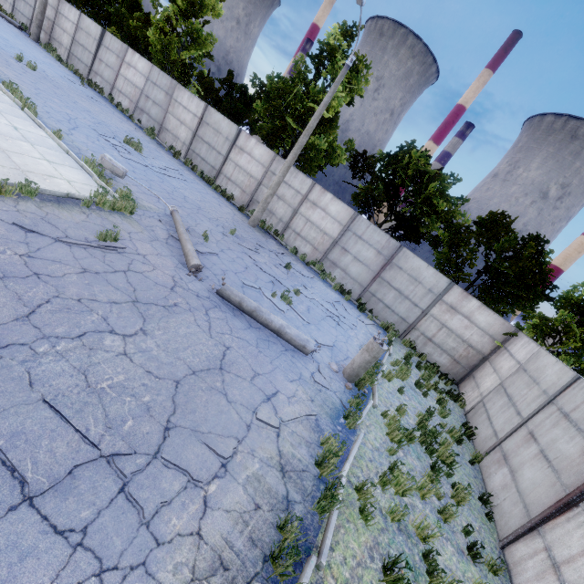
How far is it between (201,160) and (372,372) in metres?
16.9

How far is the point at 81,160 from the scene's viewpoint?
31.0 feet

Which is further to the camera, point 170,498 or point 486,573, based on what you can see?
point 486,573

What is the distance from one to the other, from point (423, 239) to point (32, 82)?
23097 mm

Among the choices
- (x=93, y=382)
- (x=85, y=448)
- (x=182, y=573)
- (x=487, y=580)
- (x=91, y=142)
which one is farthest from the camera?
(x=91, y=142)

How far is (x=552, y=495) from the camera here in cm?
607

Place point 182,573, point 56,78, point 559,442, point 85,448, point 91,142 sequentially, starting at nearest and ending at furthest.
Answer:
point 182,573, point 85,448, point 559,442, point 91,142, point 56,78

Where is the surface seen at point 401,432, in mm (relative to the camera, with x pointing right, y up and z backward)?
(2623, -3341, -6965)

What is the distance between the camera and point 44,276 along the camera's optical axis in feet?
16.4

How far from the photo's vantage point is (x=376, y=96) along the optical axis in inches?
2997

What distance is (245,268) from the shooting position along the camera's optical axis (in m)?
10.5

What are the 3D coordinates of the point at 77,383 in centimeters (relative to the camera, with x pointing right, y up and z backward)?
(-285, -122, -388)

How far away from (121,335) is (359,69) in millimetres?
19739

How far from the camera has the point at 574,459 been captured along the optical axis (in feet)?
20.4

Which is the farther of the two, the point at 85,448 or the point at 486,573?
the point at 486,573

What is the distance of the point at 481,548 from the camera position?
5.87 m

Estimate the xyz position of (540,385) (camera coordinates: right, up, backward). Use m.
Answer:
(7.52, -2.83, -8.83)

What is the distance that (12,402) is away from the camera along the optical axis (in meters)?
3.27

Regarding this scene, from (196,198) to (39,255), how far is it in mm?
9562

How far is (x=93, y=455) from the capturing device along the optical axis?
3309 mm

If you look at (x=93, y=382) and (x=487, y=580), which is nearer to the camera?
(x=93, y=382)

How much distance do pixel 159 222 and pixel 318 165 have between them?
44.3 ft

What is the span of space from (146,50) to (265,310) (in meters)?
27.8
